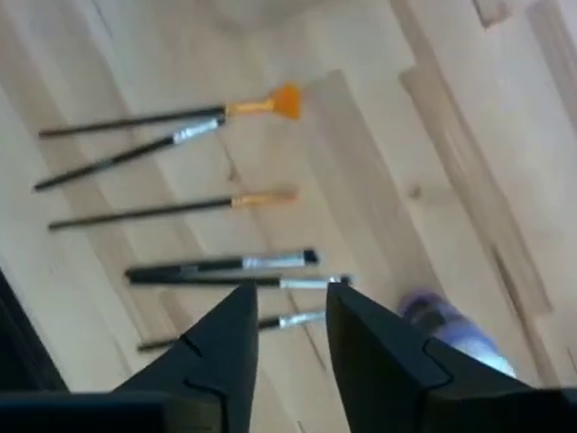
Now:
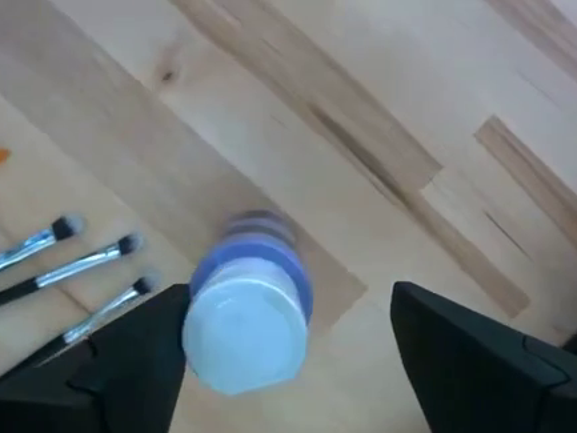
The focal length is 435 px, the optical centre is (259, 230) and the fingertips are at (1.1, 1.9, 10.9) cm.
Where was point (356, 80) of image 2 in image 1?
[526, 243]
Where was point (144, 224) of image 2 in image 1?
[360, 273]
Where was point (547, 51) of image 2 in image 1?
out of view
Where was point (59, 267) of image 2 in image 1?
[296, 278]
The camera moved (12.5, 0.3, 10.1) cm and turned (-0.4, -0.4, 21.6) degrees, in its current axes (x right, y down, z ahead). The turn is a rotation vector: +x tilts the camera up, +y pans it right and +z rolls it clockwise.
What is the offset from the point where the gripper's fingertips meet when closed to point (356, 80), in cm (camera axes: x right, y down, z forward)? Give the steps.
Same point in image 1: (526, 243)
Lens distortion: small
Corrected for the turn = (526, 243) rotated by (0.4, 0.4, -21.6) degrees = (516, 140)
Shift in x = 516 - 356 = 160 px
Pixels from centre = 516 - 259 = 257 px
Depth = (focal length * move right - pixels from centre * move ahead) / shift = (435 * 12.5 - 257 * 10.1) / 160 = (5437.5 - 2595.7) / 160 = 2841.8 / 160 = 17.8 cm
Right of the camera = (x - centre x) * depth / focal length = (356 - 259) * 17.8 / 435 = 4.0 cm
Down from the camera = (y - centre y) * depth / focal length = (80 - 230) * 17.8 / 435 = -6.1 cm
Offset = (right, down, depth) - fingertips = (4.0, -6.1, 17.8) - (1.1, 1.9, 10.9) = (2.9, -8.0, 6.9) cm
Would closing now pinch that exact spot? no
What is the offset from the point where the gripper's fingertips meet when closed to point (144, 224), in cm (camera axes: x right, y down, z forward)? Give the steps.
Same point in image 1: (360, 273)
Lens distortion: small
Corrected for the turn = (360, 273) rotated by (0.4, 0.4, -21.6) degrees = (371, 229)
Shift in x = 371 - 144 = 227 px
Pixels from centre = 371 - 259 = 112 px
Depth = (focal length * move right - pixels from centre * move ahead) / shift = (435 * 12.5 - 112 * 10.1) / 227 = (5437.5 - 1131.2) / 227 = 4306.3 / 227 = 19.0 cm
Right of the camera = (x - centre x) * depth / focal length = (144 - 259) * 19.0 / 435 = -5.0 cm
Down from the camera = (y - centre y) * depth / focal length = (224 - 230) * 19.0 / 435 = -0.3 cm
Offset = (right, down, depth) - fingertips = (-5.0, -0.3, 19.0) - (1.1, 1.9, 10.9) = (-6.1, -2.2, 8.1) cm
Would closing now pinch that exact spot? no
